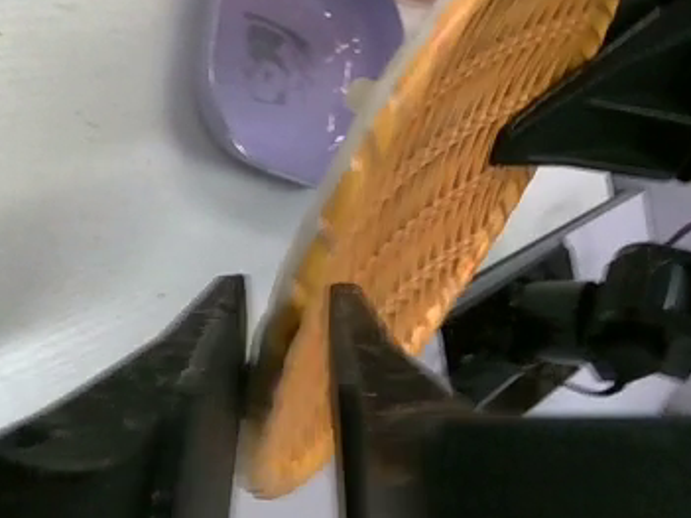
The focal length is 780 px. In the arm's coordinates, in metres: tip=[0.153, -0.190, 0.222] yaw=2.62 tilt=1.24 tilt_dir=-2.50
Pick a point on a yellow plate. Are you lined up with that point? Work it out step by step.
Yellow plate: pixel (412, 211)
Spot straight below the gripper: (288, 297)
Gap right in the image ≈ 0.066 m
Gap up in the image ≈ 0.026 m
Image right, in the arm's axes = (cos(yaw), sin(yaw)) = (cos(2.62), sin(2.62)) = (-0.867, 0.498)
Image up, in the arm's axes = (-sin(yaw), cos(yaw)) = (-0.498, -0.867)
Move = gap right × image right + gap up × image up = 0.066 × (-0.867, 0.498) + 0.026 × (-0.498, -0.867) = (-0.070, 0.010) m
New position = tip + move = (0.153, -0.190) + (-0.070, 0.010) = (0.083, -0.180) m
Distance to move = √((-0.070)² + 0.010²) = 0.071 m
Lined up (within 0.02 m)? 0.071 ≥ 0.02, so no
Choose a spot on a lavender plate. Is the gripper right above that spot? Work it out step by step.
Lavender plate: pixel (306, 24)
Spot straight below the gripper: (288, 297)
Gap right in the image ≈ 0.204 m
Gap up in the image ≈ 0.171 m
Image right, in the arm's axes = (cos(yaw), sin(yaw)) = (cos(2.62), sin(2.62)) = (-0.867, 0.498)
Image up, in the arm's axes = (-sin(yaw), cos(yaw)) = (-0.498, -0.867)
Move = gap right × image right + gap up × image up = 0.204 × (-0.867, 0.498) + 0.171 × (-0.498, -0.867) = (-0.262, -0.047) m
New position = tip + move = (0.153, -0.190) + (-0.262, -0.047) = (-0.109, -0.237) m
Distance to move = √((-0.262)² + (-0.047)²) = 0.266 m
Lined up (within 0.02 m)? 0.266 ≥ 0.02, so no
